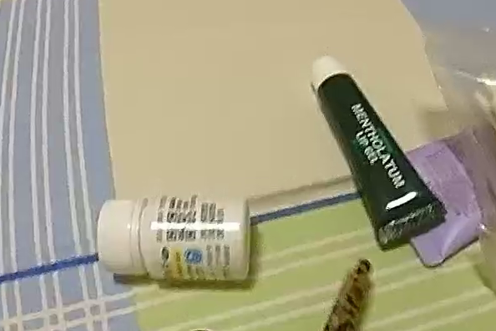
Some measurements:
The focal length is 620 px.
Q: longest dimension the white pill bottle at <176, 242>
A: 48 millimeters
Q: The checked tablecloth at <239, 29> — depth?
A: 260 millimeters
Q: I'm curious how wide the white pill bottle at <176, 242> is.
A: 27 millimeters
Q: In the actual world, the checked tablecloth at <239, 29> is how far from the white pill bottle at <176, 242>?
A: 122 millimeters
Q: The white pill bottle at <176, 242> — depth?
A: 182 millimeters
